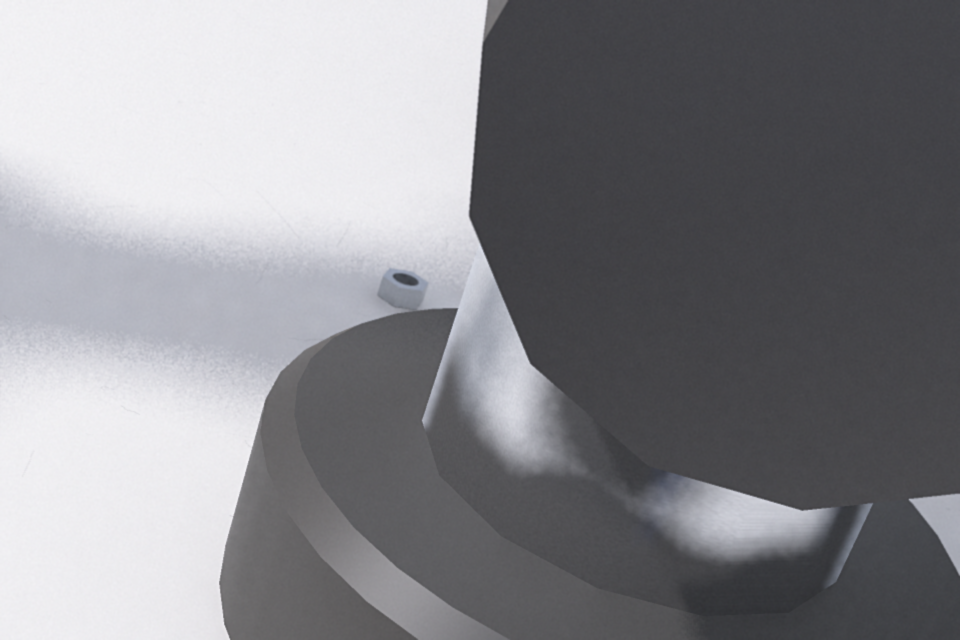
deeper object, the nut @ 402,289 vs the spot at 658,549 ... The nut @ 402,289
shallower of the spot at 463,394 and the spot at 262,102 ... The spot at 463,394
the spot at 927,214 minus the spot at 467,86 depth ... -35cm
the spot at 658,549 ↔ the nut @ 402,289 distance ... 15cm
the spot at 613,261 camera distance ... 18cm
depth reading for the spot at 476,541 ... 21cm
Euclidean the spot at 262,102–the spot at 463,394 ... 25cm
